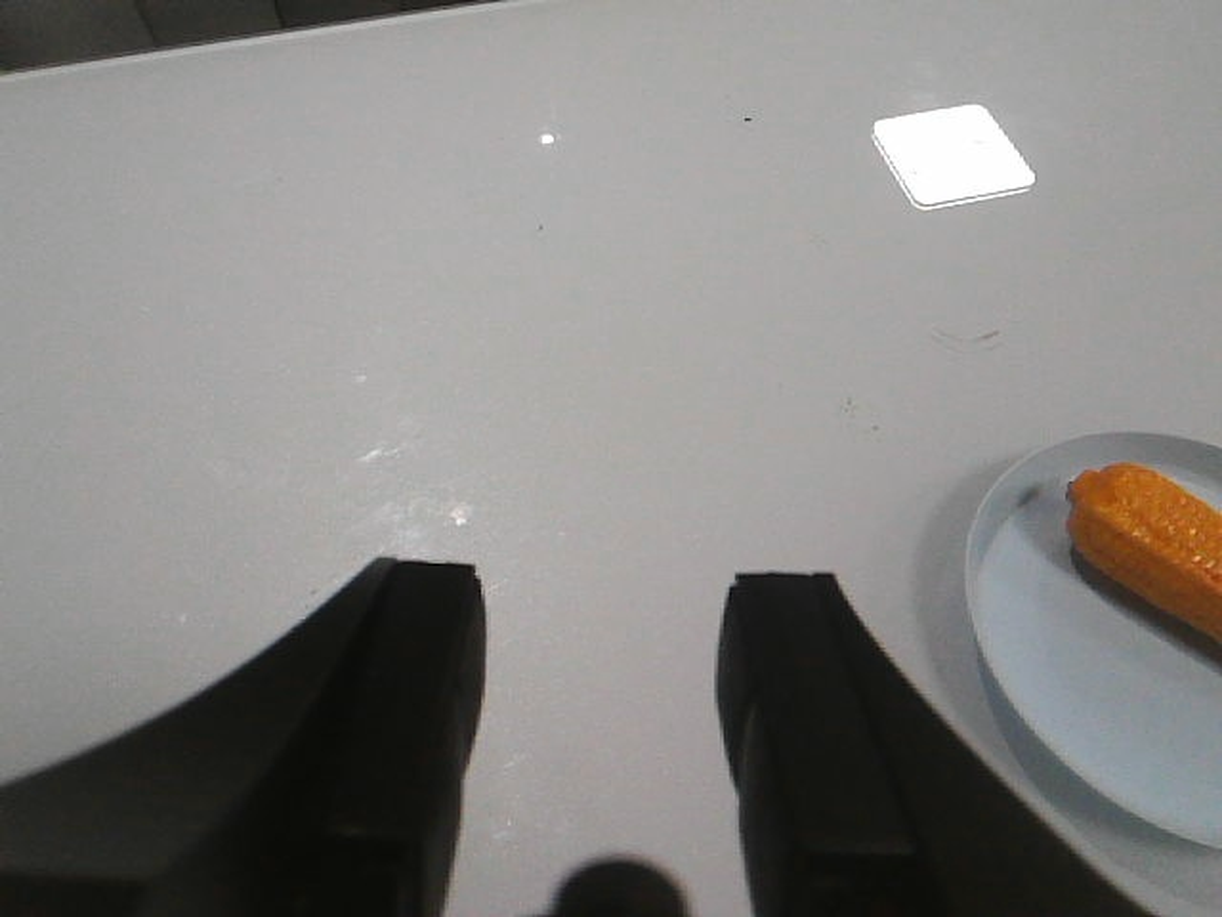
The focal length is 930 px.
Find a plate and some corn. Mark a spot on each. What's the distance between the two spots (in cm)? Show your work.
Plate: at (1110, 679), depth ≈ 39.1 cm
Corn: at (1138, 526), depth ≈ 38.8 cm
Offset across the image ≈ 6.4 cm
Depth offset = 39.1 - 38.8 = 0.3 cm
Distance = √(offset across the image² + depth offset²) = √(6.4² + 0.3²) = 6.4 cm
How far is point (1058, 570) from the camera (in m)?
0.421
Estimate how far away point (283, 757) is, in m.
0.075
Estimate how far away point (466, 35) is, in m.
0.697
